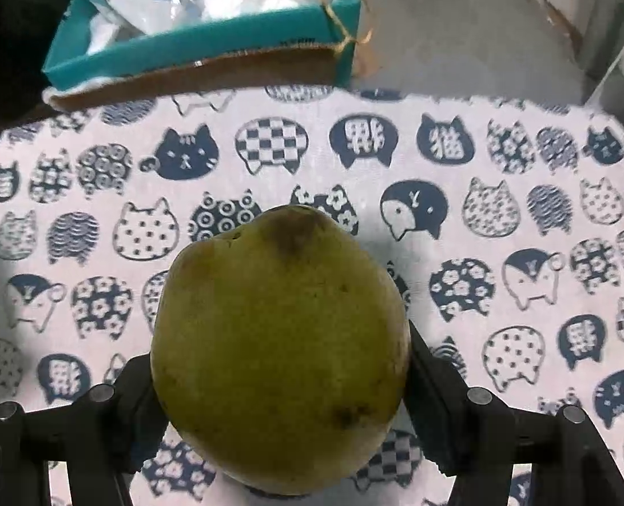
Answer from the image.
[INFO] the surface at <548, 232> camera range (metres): 0.189
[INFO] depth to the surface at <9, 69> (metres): 0.388
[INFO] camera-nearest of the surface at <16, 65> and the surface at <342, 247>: surface at <342, 247>
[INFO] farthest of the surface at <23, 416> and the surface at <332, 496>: surface at <332, 496>
